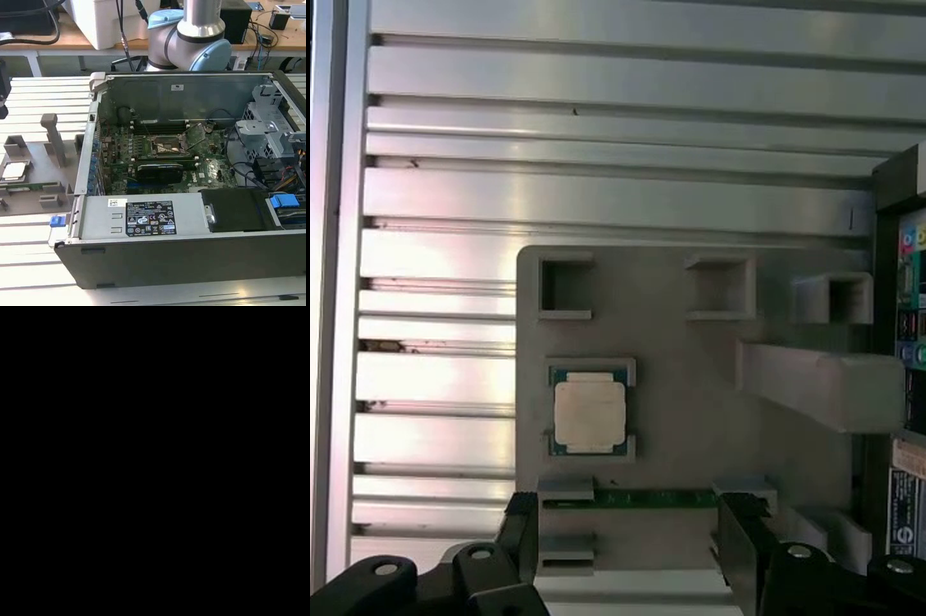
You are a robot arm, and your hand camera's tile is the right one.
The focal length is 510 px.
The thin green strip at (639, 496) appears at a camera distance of 32 centimeters.
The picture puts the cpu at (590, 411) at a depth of 31 centimeters.
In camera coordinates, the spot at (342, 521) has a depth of 32 centimeters.
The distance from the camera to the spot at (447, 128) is 33 centimeters.
